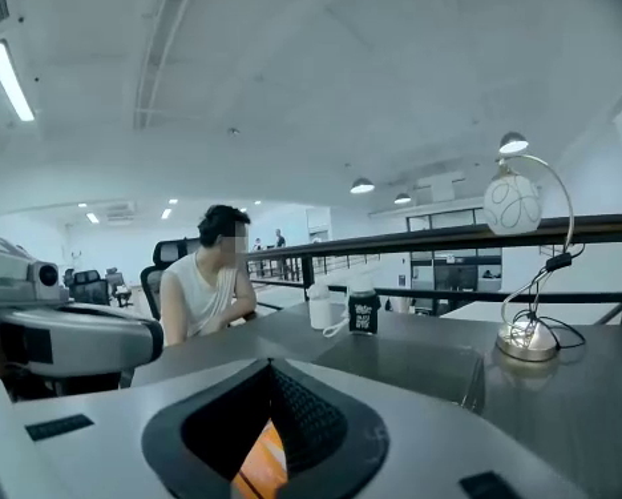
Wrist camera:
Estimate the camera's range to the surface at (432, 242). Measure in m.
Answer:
That's 0.67 m.
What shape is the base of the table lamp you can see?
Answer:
The lamp's base is round.
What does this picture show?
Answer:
It shows a grey table with a lamp and two bottle-like containers on it, a person in a white sleeveless top sitting beside it, and a gripper in the foreground.
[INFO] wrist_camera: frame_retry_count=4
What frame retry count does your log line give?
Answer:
4 retries
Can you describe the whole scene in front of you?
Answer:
You are at a dark grey table in a large, bright indoor space with office chairs and a railing. A person in a sleeveless top sits at the far side of the table with their head turned to one side, and a lamp and two bottle-like containers stand on the tabletop. Robot equipment is visible on the left, and more people are in the background.
